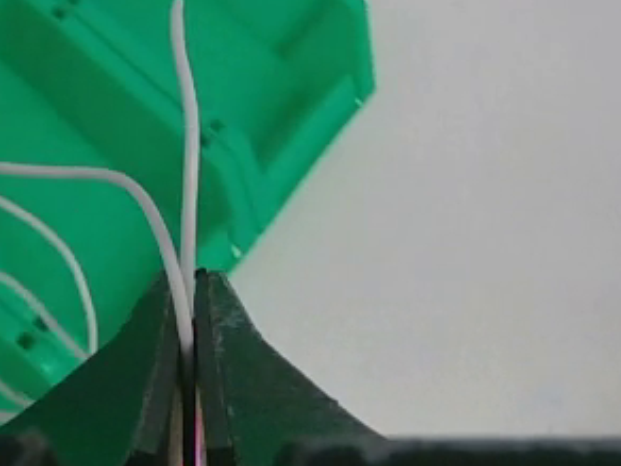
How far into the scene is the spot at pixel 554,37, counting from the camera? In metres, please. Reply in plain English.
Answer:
The spot at pixel 554,37 lies at roughly 0.593 metres from the camera.
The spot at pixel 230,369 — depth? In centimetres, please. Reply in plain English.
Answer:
The z-distance from the camera to the spot at pixel 230,369 is 9.7 centimetres.
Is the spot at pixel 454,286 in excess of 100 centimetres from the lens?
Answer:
nope
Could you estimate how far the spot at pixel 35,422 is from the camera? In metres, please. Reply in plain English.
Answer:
From the lens, the spot at pixel 35,422 is about 0.080 metres away.
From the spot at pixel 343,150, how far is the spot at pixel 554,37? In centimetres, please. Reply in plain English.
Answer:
A string stretched from the spot at pixel 343,150 to the spot at pixel 554,37 would measure 19.3 centimetres.
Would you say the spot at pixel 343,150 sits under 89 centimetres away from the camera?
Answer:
yep
